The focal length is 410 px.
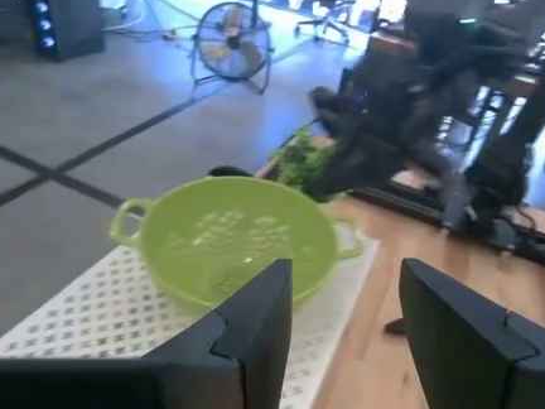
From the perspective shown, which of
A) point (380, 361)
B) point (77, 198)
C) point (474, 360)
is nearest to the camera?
point (474, 360)

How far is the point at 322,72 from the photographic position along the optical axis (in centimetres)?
372.6

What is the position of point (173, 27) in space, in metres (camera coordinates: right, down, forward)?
(-0.929, -1.685, 3.987)

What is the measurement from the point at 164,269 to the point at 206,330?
25.8 cm

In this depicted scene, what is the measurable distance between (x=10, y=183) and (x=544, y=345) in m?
2.257

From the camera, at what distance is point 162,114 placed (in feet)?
8.790

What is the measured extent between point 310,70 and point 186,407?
154.55 inches

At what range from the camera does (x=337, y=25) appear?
14.366 ft

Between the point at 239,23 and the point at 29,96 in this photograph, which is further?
the point at 239,23

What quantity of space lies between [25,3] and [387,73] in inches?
133.36

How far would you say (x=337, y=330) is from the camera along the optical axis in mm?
336

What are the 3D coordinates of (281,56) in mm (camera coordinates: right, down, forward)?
(100, -1432, 3956)

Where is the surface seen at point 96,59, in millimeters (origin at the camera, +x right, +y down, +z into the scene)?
(-1324, -1097, 3241)

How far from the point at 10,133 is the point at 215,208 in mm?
2363

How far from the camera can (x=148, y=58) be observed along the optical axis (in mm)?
3391

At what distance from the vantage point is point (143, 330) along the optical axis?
1.050 ft

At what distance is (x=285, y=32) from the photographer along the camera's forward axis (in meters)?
4.539

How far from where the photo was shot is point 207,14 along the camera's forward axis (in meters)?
3.107

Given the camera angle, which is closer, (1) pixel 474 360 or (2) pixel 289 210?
(1) pixel 474 360

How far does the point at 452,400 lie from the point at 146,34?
4.185 meters

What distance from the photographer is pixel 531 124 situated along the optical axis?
1.870ft

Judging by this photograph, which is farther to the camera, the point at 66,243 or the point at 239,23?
the point at 239,23

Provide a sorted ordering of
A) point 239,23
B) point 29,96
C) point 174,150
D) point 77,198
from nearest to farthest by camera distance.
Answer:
1. point 77,198
2. point 174,150
3. point 29,96
4. point 239,23
